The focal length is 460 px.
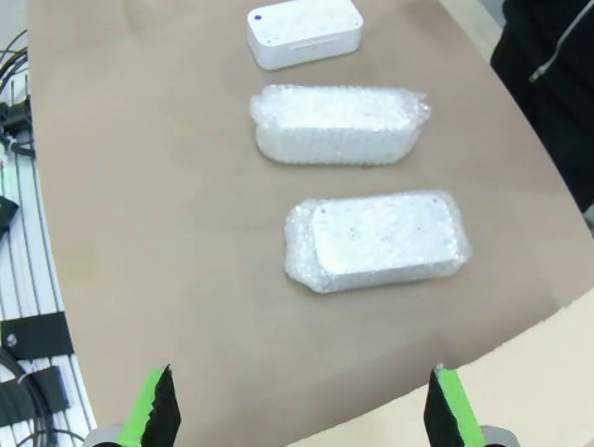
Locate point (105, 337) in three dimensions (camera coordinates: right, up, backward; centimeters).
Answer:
(-18.9, -11.2, -41.4)

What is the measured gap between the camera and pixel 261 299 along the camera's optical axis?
43.9 cm

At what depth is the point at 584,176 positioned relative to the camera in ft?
2.026

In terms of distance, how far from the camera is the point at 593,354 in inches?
12.38

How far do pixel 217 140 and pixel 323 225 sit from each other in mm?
172

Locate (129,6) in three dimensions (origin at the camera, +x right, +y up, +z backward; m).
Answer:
(-0.239, 0.318, -0.583)

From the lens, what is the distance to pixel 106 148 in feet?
1.617

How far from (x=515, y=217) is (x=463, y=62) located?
22.9 cm

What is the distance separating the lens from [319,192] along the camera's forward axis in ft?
1.591

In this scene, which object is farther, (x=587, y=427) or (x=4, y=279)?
(x=4, y=279)

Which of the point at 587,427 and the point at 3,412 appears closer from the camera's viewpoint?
the point at 587,427

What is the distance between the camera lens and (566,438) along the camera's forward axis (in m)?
0.295

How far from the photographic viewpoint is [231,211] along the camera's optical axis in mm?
472

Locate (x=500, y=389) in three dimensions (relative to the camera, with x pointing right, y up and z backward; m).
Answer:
(0.151, -0.120, -0.298)

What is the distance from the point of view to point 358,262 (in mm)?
402

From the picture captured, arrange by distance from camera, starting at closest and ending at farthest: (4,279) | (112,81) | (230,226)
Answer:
(230,226) → (112,81) → (4,279)

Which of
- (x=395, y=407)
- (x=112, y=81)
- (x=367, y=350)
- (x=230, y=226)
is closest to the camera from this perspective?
(x=395, y=407)

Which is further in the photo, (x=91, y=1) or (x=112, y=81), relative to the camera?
(x=91, y=1)

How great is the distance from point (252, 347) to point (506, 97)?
45.3 cm

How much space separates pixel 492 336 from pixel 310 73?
37.0 centimetres

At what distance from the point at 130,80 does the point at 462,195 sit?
0.423 metres

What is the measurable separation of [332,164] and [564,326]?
0.291 metres

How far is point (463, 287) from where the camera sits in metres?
0.455
